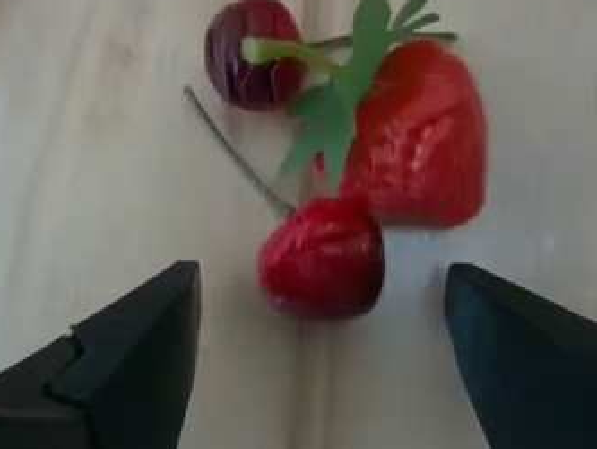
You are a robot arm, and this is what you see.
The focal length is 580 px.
Direction check: does moving the strawberry near (415,132) to the berry mean going left or right in the image?
A) right
B) left
Answer:
B
Quick check: is the berry more than 1 centimetre wide?
A) No
B) Yes
Answer:
B
If the robot picked up the berry, which way would it have to carry it in the image to reach the strawberry near (415,132), down or up?
A) up
B) down
Answer:
A
